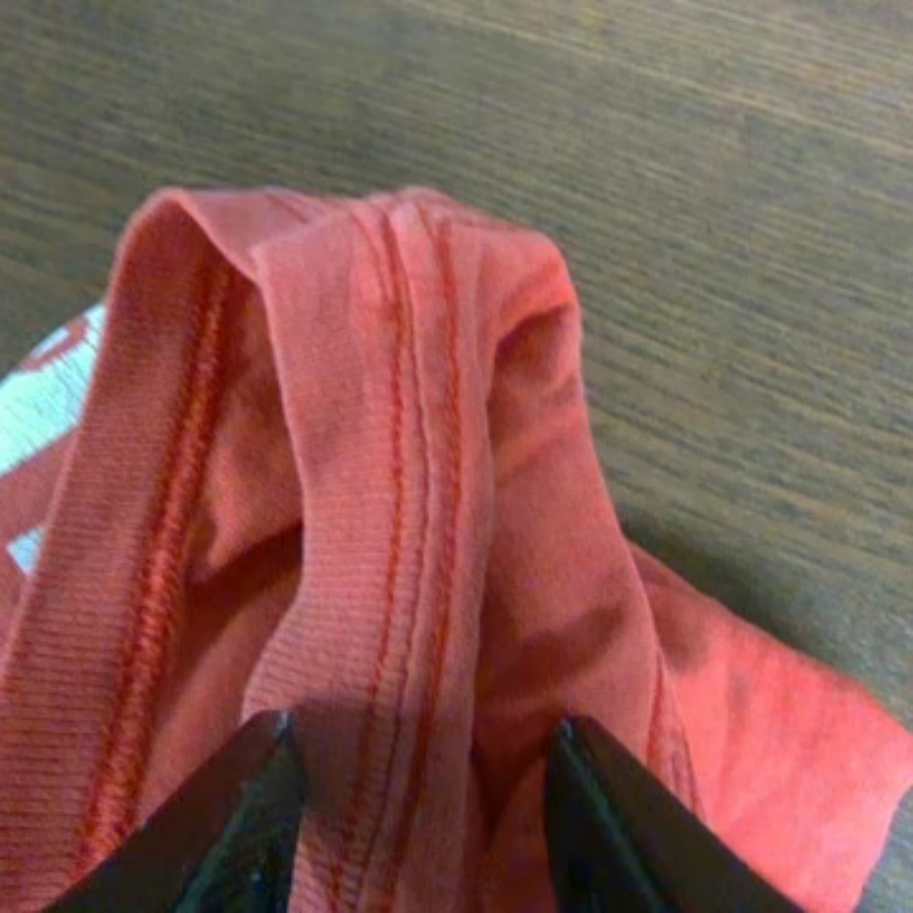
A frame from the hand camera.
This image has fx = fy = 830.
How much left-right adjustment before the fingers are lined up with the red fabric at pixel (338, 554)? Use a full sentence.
Seen from the wrist camera, the red fabric is offset from the fingertips by 10 millimetres left.
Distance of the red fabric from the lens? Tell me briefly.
The red fabric is at a depth of 101 millimetres.
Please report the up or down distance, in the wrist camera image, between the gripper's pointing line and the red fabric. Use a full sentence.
The up/down offset of the red fabric from the tool axis, in the gripper's own frame, is 18 millimetres up.
